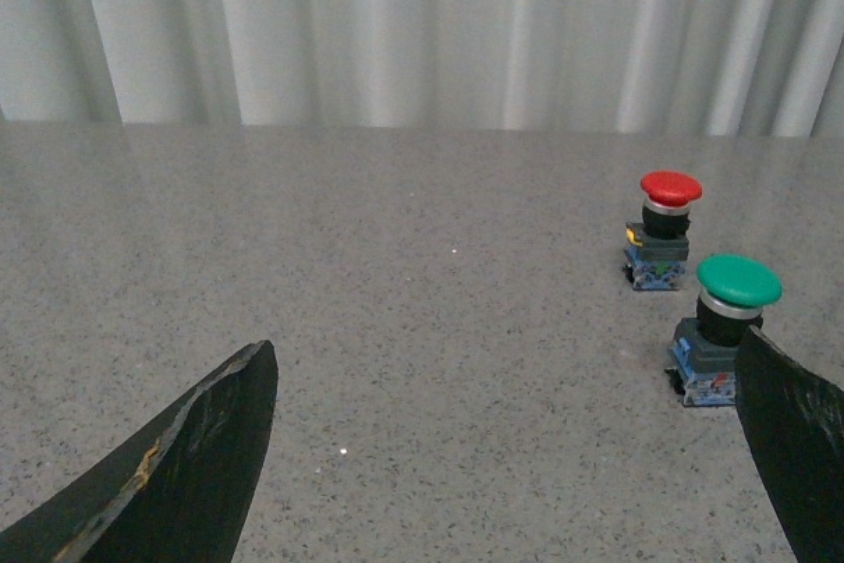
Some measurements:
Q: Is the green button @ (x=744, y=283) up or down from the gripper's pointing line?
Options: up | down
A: down
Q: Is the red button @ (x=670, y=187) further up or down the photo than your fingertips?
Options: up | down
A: up
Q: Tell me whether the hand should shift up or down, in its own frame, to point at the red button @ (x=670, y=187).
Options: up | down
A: down
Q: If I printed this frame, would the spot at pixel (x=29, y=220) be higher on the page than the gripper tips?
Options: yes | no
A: yes
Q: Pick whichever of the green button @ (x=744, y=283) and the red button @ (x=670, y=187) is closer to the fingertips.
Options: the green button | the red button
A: the green button
